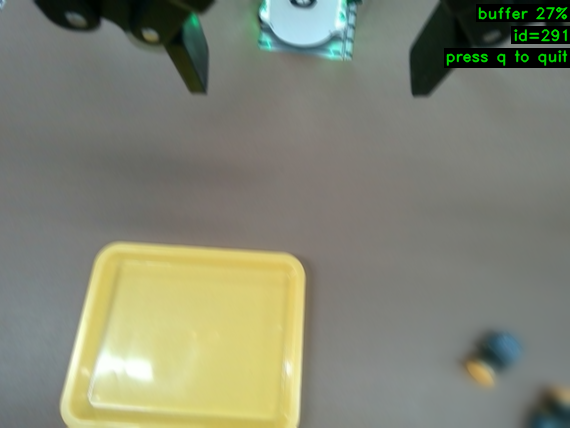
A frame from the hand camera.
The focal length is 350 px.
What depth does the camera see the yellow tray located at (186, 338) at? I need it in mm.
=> 530
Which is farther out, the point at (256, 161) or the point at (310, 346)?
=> point at (256, 161)
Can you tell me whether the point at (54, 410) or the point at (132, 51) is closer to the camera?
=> point at (54, 410)
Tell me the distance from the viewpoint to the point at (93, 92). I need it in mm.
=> 679
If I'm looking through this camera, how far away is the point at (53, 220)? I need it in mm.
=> 590
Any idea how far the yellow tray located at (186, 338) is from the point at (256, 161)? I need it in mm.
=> 322
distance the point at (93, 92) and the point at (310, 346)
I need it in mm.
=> 628
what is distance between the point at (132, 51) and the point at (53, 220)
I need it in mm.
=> 382
